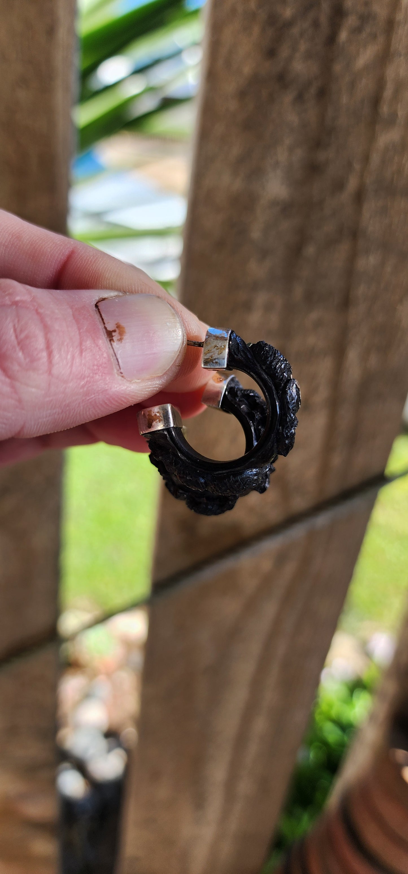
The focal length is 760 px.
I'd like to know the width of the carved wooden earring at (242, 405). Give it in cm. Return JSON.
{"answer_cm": 2.9}
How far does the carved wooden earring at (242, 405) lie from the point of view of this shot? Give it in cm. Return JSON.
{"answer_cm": 13.4}
